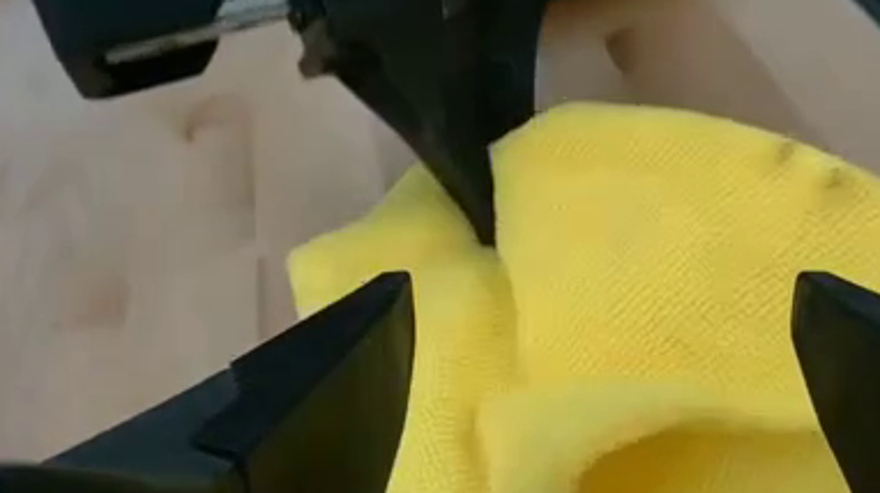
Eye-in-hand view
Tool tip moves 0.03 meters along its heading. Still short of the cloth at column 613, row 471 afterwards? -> Yes
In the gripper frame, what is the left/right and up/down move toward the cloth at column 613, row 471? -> Right by 0.008 meters, down by 0.066 meters
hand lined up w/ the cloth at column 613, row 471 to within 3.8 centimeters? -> No
